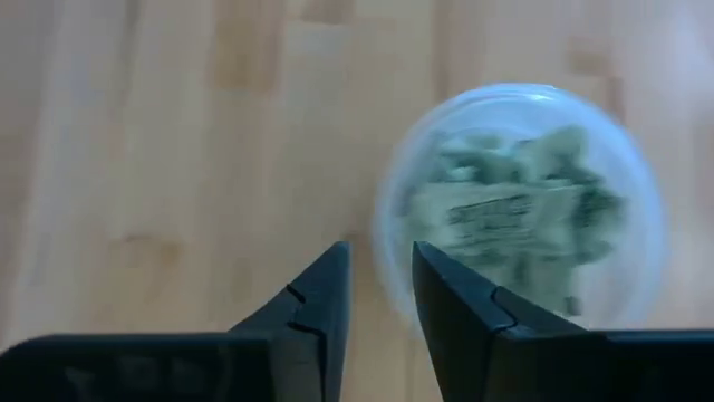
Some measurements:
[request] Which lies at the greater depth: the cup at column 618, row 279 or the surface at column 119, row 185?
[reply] Of the cup at column 618, row 279 and the surface at column 119, row 185, the camera is farther from the surface at column 119, row 185.
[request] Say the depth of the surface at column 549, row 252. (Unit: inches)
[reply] Along the camera's viewing axis, the surface at column 549, row 252 is 5.4 in out.
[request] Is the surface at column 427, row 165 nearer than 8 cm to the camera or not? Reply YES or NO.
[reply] NO
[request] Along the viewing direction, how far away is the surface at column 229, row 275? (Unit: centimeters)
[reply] The surface at column 229, row 275 is at a depth of 20.5 cm.
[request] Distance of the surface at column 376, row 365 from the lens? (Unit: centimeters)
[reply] Measured from the camera, the surface at column 376, row 365 is 20.3 cm away.
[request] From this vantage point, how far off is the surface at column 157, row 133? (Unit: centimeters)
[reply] The range from the camera to the surface at column 157, row 133 is 21.1 cm.
